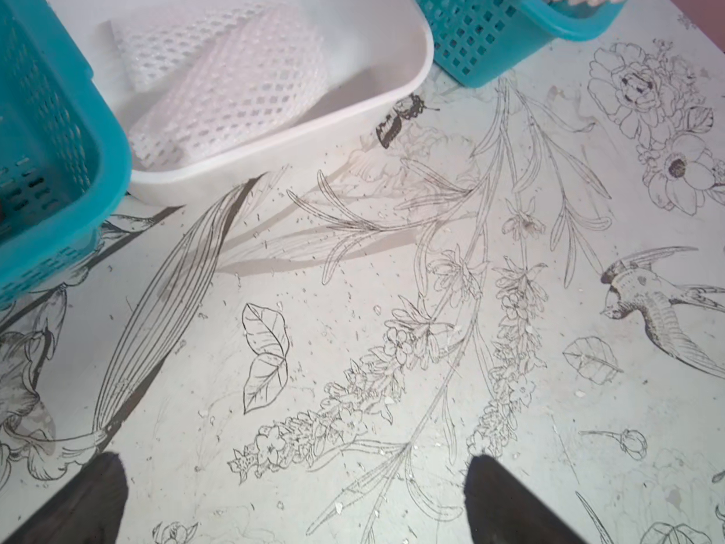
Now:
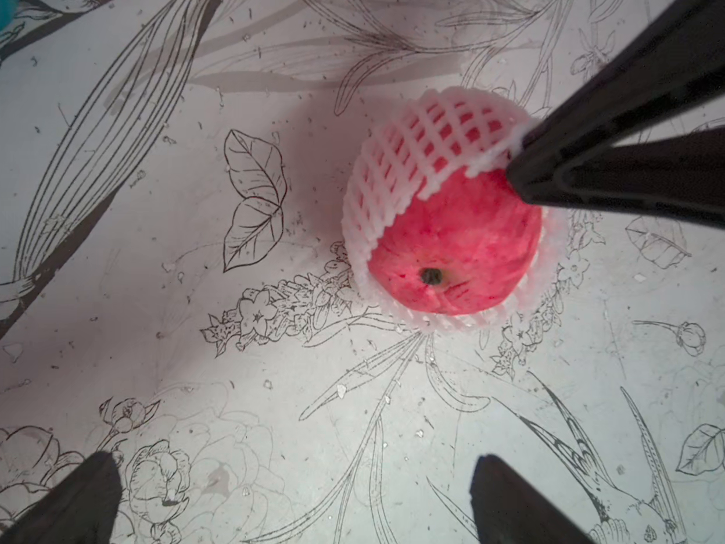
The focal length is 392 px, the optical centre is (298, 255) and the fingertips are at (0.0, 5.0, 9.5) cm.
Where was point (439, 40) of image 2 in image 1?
[397, 220]
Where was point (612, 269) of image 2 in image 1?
[555, 388]
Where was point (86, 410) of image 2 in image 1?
[143, 534]
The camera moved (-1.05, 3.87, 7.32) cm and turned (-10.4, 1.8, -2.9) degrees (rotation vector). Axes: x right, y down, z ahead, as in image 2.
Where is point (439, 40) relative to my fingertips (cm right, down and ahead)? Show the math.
Match in image 1: (397, 220)
Lens distortion: small, but non-square pixels can throw off triangulation
Depth by eye ≈ 22.5 cm
Right of the camera ≈ 8.2 cm
Down from the camera ≈ -11.6 cm
Offset = (right, down, depth) - fingertips = (8.2, -11.6, 22.5) - (0.0, 5.0, 9.5) = (8.2, -16.6, 13.0) cm
Is that point where the fingertips would close? no
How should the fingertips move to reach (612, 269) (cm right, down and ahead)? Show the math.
Match in image 1: (555, 388)
Lens distortion: small
With the camera's turn undone = (555, 388) rotated by (10.4, -1.8, 2.9) degrees = (522, 322)
Shift in x = 522 - 612 = -90 px
Pixels from centre = 522 - 298 = 224 px
Depth = (focal length × move right - pixels from centre × move ahead) / shift = (392 × (-1.05) - 224 × 7.32) / (-90) = (-411.6 - 1639.68) / (-90) = -2051.28 / (-90) = 22.8 cm
Right of the camera ≈ 18.4 cm
Down from the camera ≈ 0.7 cm
Offset = (right, down, depth) - fingertips = (18.4, 0.7, 22.8) - (0.0, 5.0, 9.5) = (18.4, -4.3, 13.3) cm
Is that point where the fingertips would close? no
